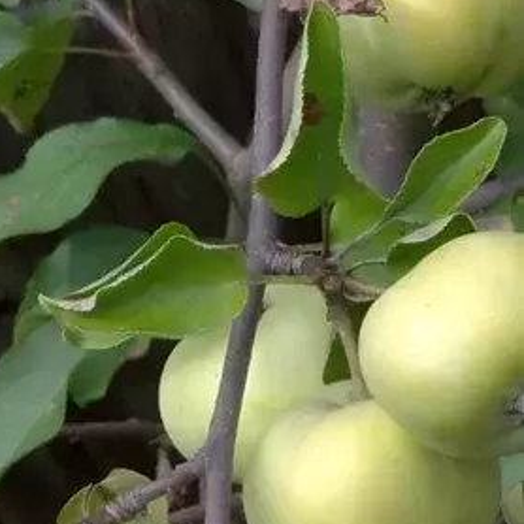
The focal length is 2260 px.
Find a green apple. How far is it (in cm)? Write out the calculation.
Position in the image: (364, 502)
Endpoints: (244, 485), (496, 521)
Apparent size = sqrt((496 - 244)^2 + (521 - 485)^2) = 255 px
Physical size: about 6.3 cm
Distance from the camera = focal length * physical size / apparent size = 2260 * 6.3 / 255 = 55.8 cm
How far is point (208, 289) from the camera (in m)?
0.54
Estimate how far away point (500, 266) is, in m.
0.52
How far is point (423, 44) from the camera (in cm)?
66.3
